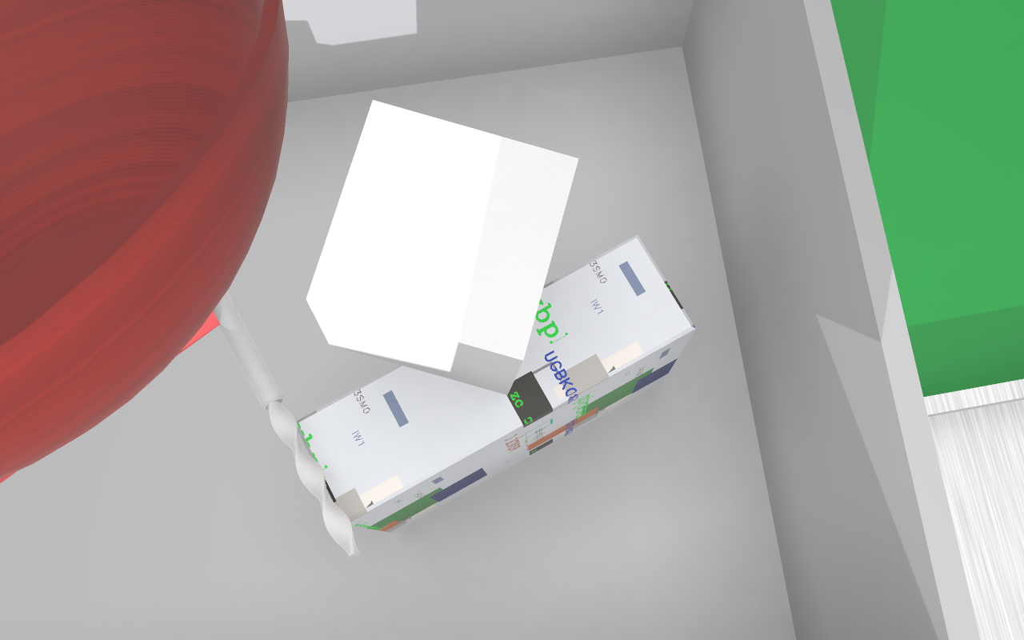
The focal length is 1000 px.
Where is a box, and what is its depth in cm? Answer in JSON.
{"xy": [482, 433], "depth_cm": 22.7}
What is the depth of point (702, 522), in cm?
29.0
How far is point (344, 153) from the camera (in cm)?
32.2
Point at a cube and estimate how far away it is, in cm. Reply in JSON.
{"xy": [441, 247], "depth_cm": 19.1}
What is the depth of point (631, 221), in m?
0.312
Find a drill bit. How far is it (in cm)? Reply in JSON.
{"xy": [282, 421], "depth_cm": 22.7}
